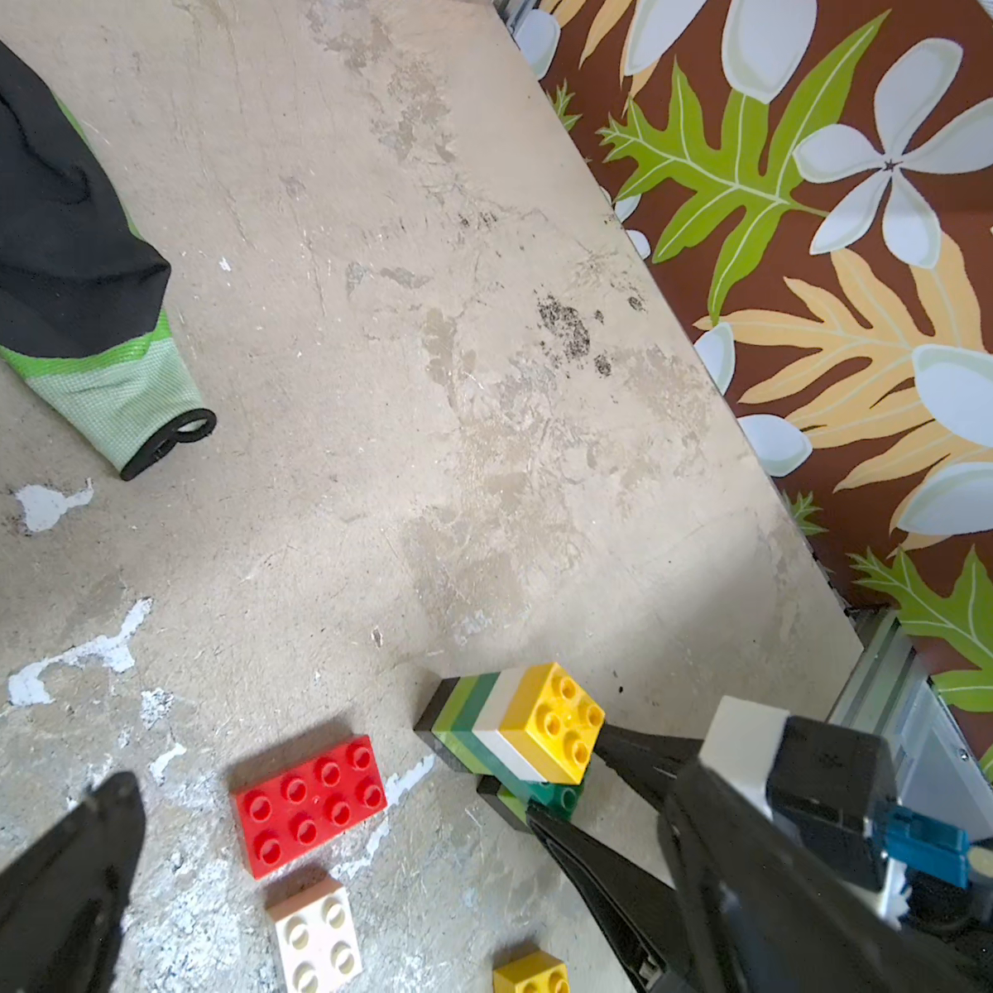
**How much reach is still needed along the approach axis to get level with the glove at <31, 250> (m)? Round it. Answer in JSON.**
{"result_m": 0.22}

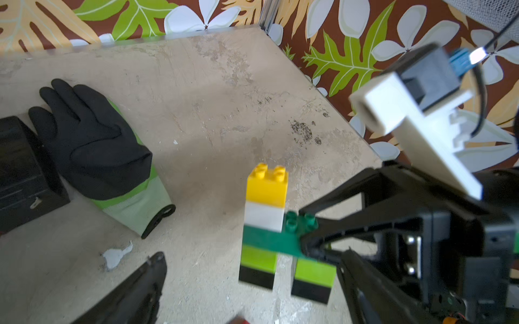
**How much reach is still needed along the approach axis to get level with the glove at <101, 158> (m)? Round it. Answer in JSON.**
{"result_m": 0.15}

